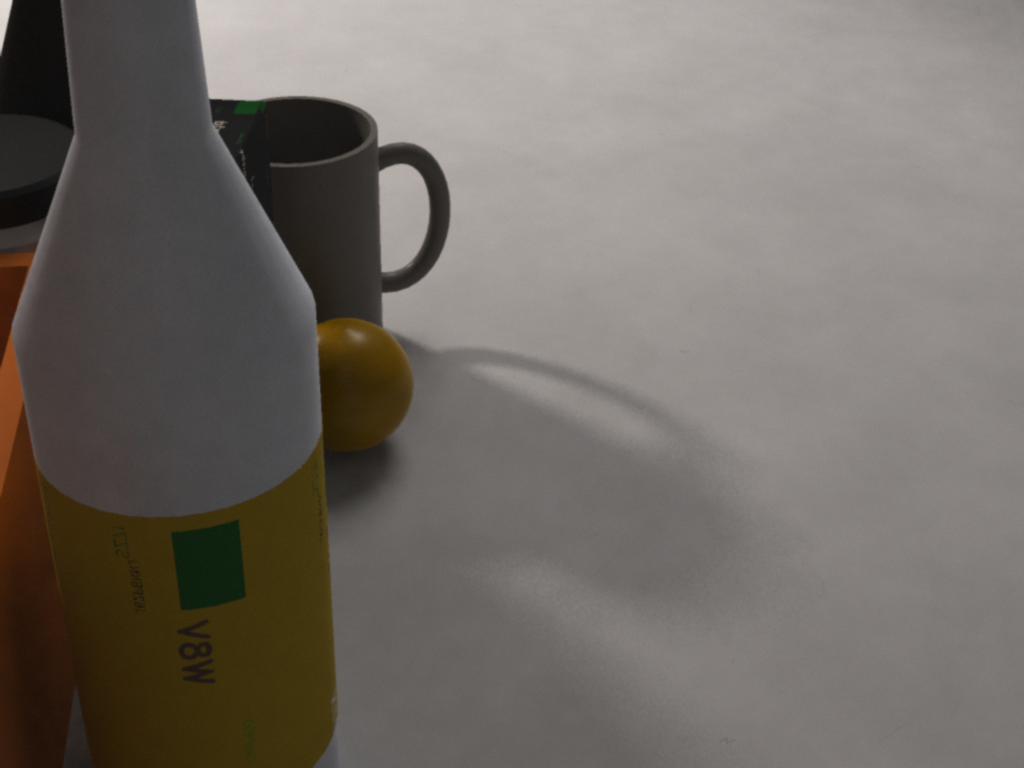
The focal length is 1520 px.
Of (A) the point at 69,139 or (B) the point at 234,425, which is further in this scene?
(A) the point at 69,139

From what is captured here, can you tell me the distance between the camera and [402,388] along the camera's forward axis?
2.068ft

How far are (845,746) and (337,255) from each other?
0.30 meters

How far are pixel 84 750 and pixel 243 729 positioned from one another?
0.370 ft

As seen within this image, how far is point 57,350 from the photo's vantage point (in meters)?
0.36

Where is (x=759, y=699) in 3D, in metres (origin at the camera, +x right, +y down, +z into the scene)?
(0.088, 0.112, 0.537)

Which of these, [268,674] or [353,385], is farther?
[353,385]

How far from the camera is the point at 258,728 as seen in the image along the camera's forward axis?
0.43 m

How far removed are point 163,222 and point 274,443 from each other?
2.53 inches

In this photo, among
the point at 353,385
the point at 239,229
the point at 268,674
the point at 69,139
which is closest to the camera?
the point at 239,229

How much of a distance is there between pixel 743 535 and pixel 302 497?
26.0 centimetres

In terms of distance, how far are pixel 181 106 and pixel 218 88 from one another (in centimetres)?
64.8

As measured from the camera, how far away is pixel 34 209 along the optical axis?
549 mm

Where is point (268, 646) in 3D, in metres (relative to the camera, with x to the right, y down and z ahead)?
(-0.066, 0.071, 0.413)

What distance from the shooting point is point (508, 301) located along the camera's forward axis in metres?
0.76

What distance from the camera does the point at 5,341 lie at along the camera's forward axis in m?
0.55

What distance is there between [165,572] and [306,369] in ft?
0.21

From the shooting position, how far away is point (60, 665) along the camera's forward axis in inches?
20.01

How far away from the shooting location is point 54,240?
0.36m

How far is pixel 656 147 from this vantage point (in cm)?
91.4

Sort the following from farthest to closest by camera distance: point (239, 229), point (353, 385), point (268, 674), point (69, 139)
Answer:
point (353, 385)
point (69, 139)
point (268, 674)
point (239, 229)

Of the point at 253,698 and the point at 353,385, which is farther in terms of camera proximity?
the point at 353,385

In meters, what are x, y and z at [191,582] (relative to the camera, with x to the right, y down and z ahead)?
(-0.082, 0.051, 0.389)
